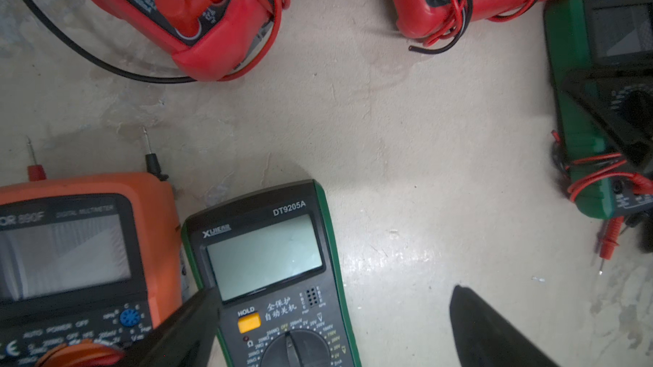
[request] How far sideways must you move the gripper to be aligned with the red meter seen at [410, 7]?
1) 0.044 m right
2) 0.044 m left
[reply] 1
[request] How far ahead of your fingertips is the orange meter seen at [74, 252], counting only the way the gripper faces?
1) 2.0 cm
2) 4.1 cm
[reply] 1
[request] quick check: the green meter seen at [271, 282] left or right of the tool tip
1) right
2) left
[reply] 2
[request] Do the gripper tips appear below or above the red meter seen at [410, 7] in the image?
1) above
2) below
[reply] 2
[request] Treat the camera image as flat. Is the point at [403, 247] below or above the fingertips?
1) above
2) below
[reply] 1
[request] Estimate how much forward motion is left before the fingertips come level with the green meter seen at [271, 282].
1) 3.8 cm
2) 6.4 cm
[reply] 1
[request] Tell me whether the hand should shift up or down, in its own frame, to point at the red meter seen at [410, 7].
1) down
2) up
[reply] 2
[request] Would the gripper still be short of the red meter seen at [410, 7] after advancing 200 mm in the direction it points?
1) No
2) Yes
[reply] 1
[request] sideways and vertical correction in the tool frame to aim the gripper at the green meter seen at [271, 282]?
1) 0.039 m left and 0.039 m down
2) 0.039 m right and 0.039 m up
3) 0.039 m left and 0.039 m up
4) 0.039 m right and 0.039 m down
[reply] 1
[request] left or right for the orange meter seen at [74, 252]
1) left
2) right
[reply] 1
